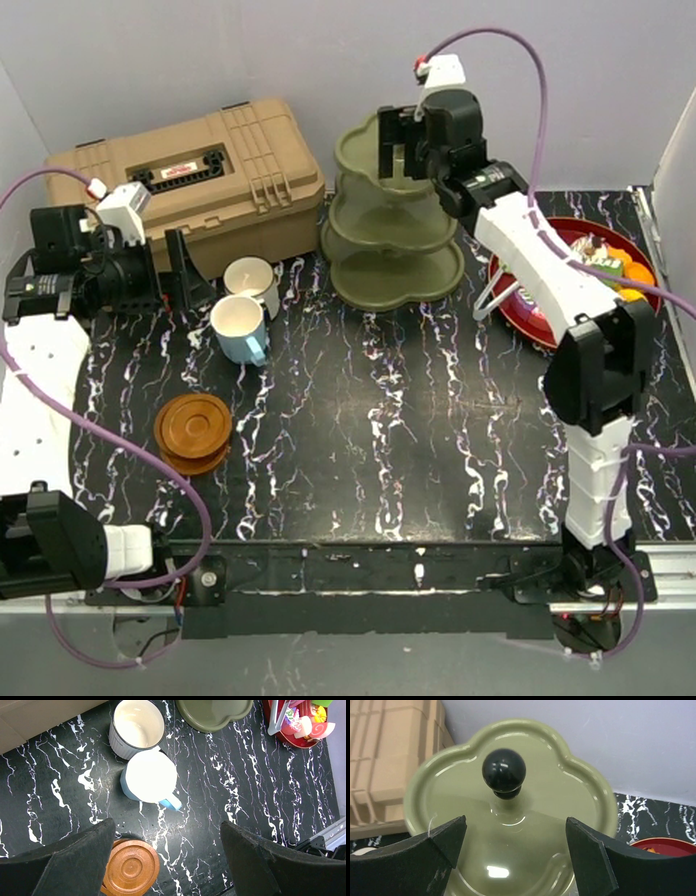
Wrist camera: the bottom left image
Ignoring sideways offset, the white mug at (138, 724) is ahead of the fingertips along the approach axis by 20.5 cm.
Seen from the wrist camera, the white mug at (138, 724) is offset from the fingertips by 5.0 cm to the left.
